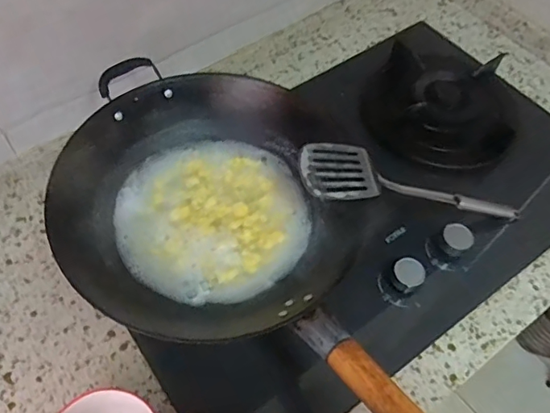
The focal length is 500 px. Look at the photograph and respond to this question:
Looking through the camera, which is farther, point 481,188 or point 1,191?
point 481,188

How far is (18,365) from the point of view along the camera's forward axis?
59.4 cm

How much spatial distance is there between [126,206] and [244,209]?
0.478 ft

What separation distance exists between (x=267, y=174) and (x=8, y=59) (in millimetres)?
354

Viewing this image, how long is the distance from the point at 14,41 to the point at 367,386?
1.829 ft

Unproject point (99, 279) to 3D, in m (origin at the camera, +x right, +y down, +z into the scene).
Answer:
(-0.183, 0.076, 0.510)

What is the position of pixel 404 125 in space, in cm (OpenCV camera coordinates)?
(20.1, -12.6, 79.6)

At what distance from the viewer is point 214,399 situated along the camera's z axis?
0.601 meters

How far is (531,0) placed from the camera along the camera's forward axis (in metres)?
0.903

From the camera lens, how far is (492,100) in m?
0.815

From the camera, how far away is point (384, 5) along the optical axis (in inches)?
38.94

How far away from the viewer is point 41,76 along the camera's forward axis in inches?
25.32

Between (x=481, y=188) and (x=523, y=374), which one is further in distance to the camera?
(x=523, y=374)

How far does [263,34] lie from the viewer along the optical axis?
86.3 centimetres

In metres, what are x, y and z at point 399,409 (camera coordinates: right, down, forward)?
(0.097, 0.158, 0.397)

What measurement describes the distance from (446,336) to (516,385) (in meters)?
0.972

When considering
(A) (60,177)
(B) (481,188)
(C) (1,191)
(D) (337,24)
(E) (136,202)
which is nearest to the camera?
(A) (60,177)

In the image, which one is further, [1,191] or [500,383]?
[500,383]

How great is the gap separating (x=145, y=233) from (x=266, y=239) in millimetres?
146

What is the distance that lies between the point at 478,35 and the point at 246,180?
59.5 cm

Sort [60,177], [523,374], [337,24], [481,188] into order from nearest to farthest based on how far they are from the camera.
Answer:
[60,177] → [481,188] → [337,24] → [523,374]

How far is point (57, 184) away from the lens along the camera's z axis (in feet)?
1.795

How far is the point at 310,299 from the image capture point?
0.506 metres
